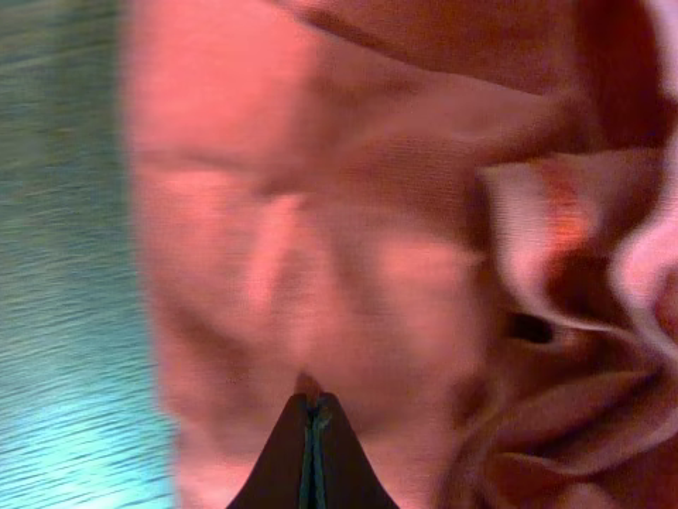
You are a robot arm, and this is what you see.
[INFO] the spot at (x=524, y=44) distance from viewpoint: 134 millimetres
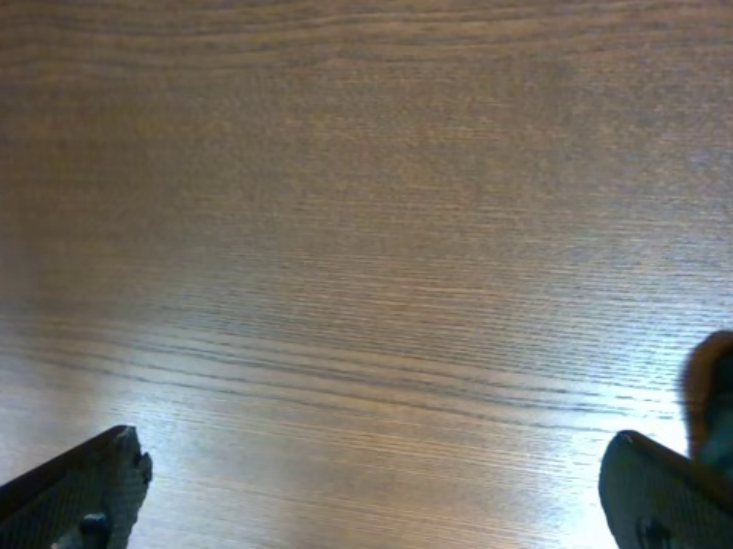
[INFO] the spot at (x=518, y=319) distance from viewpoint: 228 millimetres
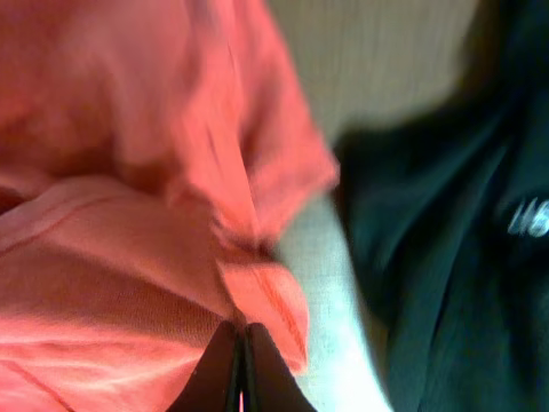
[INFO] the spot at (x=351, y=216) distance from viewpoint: 160 millimetres
